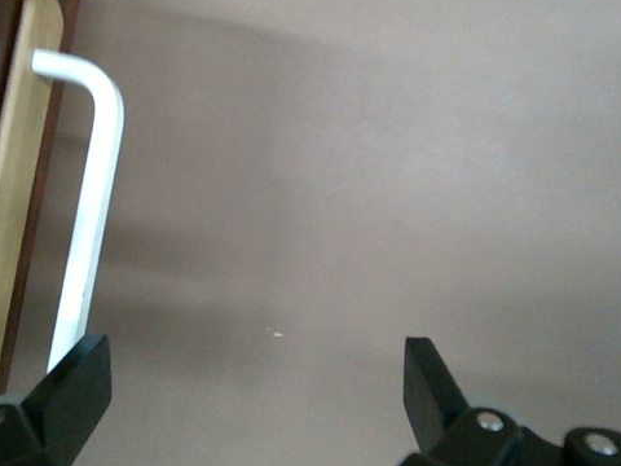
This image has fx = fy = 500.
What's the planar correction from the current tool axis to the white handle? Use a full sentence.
You point straight at the white handle after moving 6.4 centimetres to the left and 9.7 centimetres up.
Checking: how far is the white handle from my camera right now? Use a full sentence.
In this image, the depth of the white handle is roughly 16.0 centimetres.
